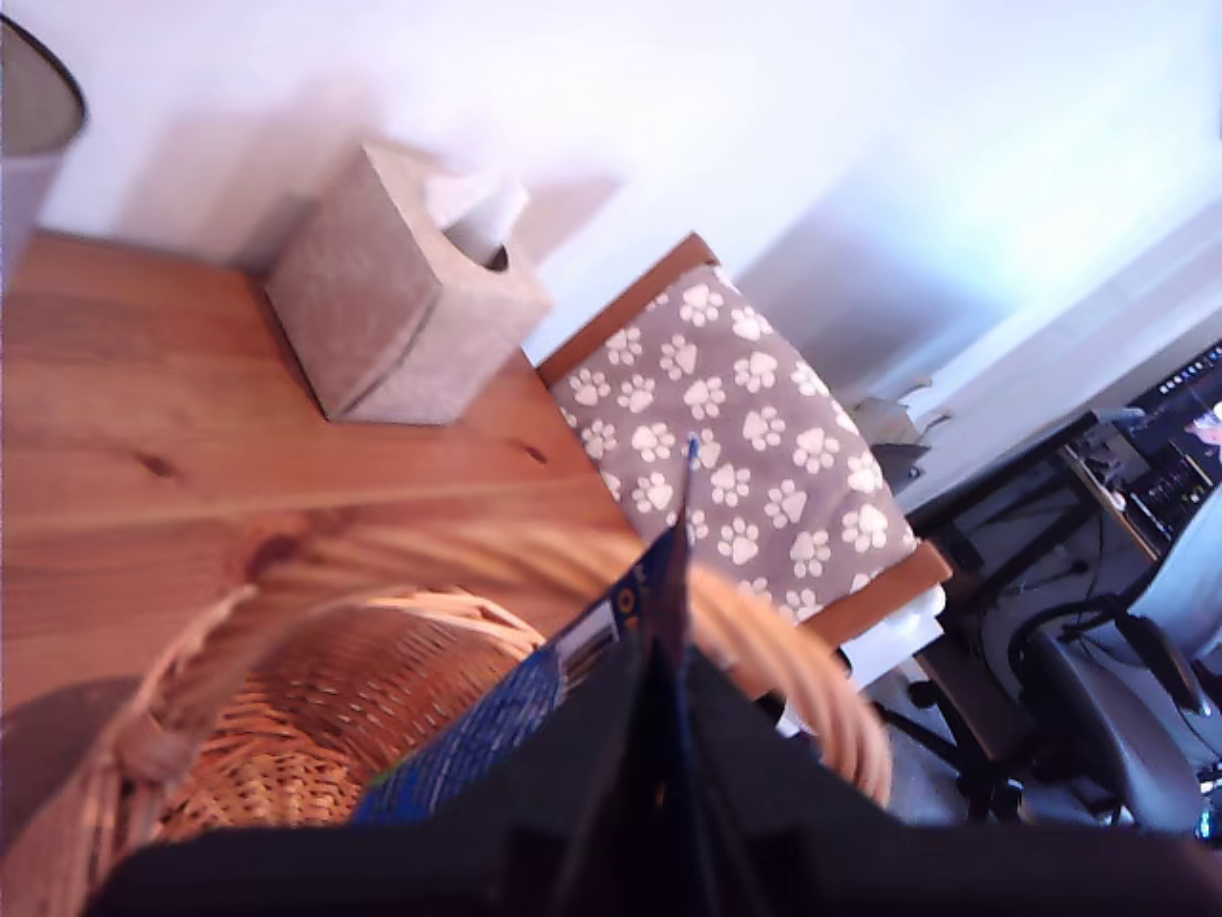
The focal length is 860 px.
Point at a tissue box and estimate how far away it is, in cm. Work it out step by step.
Pixel: (401, 325)
Edge pixels: (304, 224), (484, 381)
Apparent size = sqrt((484 - 304)^2 + (381 - 224)^2) = 239 px
Physical size ≈ 14.1 cm
Depth = focal length * physical size / apparent size = 860 * 14.1 / 239 = 50.7 cm
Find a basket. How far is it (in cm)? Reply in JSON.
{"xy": [298, 688], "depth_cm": 35.3}
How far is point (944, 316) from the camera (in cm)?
151.8
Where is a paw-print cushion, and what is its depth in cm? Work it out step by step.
Pixel: (795, 516)
Edge pixels: (630, 326), (837, 598)
Apparent size = sqrt((837 - 630)^2 + (598 - 326)^2) = 342 px
Physical size ≈ 26.2 cm
Depth = focal length * physical size / apparent size = 860 * 26.2 / 342 = 65.9 cm
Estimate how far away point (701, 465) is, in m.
0.657
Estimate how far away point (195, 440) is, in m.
0.440
